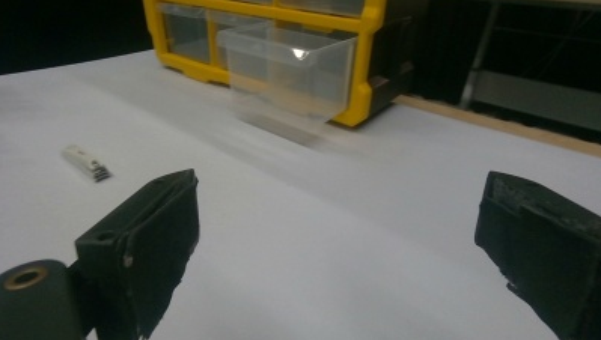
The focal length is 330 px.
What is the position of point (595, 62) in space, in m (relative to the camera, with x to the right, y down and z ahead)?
(1.163, -0.424, 1.269)

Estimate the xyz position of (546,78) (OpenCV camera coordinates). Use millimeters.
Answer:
(1055, -392, 1383)

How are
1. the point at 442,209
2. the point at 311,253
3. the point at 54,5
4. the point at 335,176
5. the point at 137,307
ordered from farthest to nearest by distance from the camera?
the point at 54,5, the point at 335,176, the point at 442,209, the point at 311,253, the point at 137,307

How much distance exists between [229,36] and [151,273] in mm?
294

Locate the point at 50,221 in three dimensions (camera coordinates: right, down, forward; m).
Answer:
(-0.183, 0.038, 0.239)

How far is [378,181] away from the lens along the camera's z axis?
0.299 metres

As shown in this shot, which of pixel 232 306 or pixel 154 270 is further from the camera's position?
pixel 232 306

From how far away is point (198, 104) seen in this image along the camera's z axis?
431 millimetres

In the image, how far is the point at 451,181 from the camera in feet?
0.994

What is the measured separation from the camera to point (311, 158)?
12.91 inches

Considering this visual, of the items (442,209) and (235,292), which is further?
(442,209)

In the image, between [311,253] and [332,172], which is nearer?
[311,253]

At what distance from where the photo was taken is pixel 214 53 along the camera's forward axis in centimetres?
47.8

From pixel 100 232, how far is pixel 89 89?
19.32 inches

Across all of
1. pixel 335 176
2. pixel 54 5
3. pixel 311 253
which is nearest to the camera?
pixel 311 253

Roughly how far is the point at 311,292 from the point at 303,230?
2.09 inches

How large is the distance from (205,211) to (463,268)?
190mm

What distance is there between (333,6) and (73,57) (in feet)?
1.657

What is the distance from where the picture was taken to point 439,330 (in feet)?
0.590

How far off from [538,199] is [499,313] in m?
0.154

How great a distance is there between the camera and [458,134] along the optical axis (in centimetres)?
38.6

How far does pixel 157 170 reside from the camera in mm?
299

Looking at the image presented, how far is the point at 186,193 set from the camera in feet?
0.279
